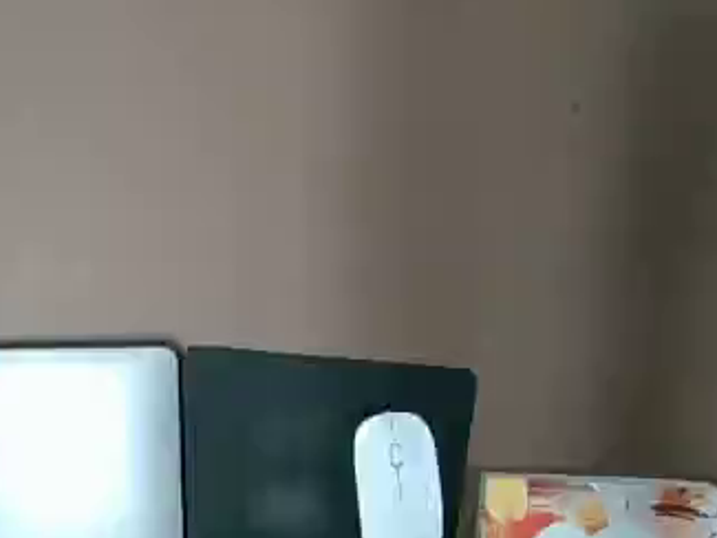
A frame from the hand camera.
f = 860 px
Estimate depth: the spot at pixel (559, 192).
(a) 1234 mm
(b) 304 mm
(c) 612 mm
(d) 2489 mm
c

Estimate depth: the spot at pixel (598, 179).
(a) 329 mm
(b) 615 mm
b

Estimate depth: the spot at pixel (190, 296).
(a) 585 mm
(b) 351 mm
a

Estimate depth: the spot at pixel (159, 102).
(a) 291 mm
(b) 566 mm
b

Estimate depth: the spot at pixel (570, 16).
(a) 598 mm
(b) 5314 mm
(c) 1238 mm
(d) 2565 mm
a

Estimate depth: the spot at pixel (365, 294).
(a) 1974 mm
(b) 602 mm
(c) 894 mm
(d) 1329 mm
b

What is the depth value of the spot at pixel (563, 334)?
(a) 962 mm
(b) 627 mm
b

